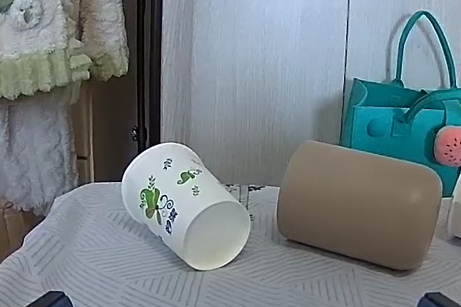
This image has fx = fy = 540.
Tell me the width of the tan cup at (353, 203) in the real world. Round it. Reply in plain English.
Width-wise, the tan cup at (353, 203) comes in at 7 centimeters.
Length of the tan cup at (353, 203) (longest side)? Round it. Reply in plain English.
The longest visible dimension of the tan cup at (353, 203) is 11 centimeters.
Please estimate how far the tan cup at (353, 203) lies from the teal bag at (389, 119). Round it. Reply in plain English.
The tan cup at (353, 203) and the teal bag at (389, 119) are 51 centimeters apart.
